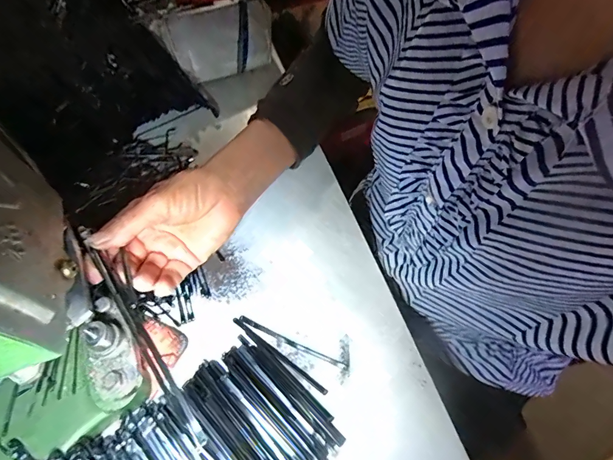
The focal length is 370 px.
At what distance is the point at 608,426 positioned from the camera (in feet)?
2.85

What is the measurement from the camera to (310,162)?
1.315 ft

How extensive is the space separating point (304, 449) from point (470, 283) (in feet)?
0.56

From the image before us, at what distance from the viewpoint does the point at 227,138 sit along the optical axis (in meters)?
0.45

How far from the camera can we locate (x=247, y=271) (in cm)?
34.8

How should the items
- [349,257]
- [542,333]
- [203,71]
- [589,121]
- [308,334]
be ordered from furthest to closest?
[203,71] > [349,257] > [308,334] > [542,333] > [589,121]

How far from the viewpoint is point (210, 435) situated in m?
0.26

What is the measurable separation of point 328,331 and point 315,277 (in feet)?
0.17

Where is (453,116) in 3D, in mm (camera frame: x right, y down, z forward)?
(83, -64, 210)

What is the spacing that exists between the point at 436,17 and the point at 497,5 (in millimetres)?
40

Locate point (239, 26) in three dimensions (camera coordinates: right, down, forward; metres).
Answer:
(-0.079, -0.242, 0.454)

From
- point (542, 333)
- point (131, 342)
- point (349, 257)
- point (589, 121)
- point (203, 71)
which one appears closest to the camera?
point (589, 121)

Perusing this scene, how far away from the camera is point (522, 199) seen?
201 millimetres

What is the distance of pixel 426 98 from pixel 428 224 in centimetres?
8.7

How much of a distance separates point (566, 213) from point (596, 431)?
1.03 metres

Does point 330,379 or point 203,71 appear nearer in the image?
point 330,379

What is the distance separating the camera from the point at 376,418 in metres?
0.28

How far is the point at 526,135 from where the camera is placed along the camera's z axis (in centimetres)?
18.0

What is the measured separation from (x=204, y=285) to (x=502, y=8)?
0.29 m

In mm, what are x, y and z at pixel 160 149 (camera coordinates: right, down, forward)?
(-162, -89, 420)

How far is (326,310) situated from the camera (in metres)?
0.33

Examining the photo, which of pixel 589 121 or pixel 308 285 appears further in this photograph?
pixel 308 285

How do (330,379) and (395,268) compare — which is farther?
(395,268)
